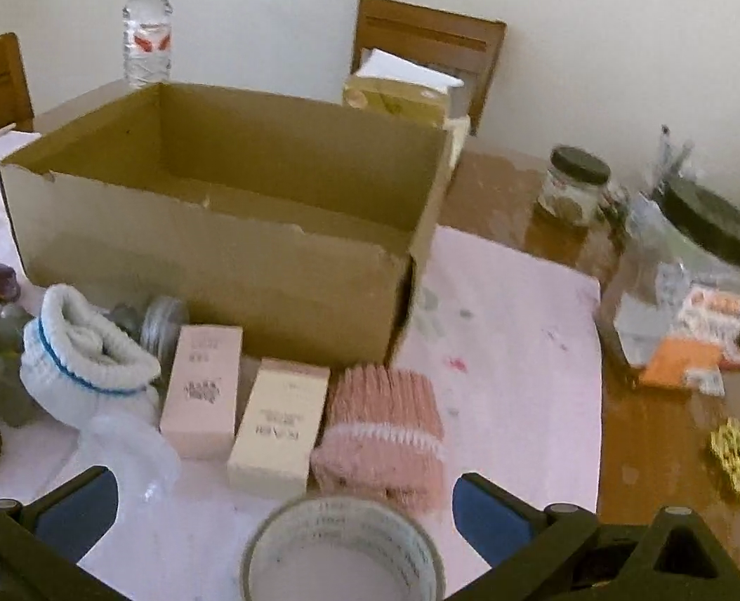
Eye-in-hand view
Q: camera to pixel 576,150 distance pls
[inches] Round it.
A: 22in
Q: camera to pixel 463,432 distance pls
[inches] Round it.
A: 12in
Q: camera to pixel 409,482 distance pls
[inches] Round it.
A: 9in
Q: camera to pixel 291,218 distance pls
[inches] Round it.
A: 19in
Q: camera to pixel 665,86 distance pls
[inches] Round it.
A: 45in
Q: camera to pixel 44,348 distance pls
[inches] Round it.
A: 8in
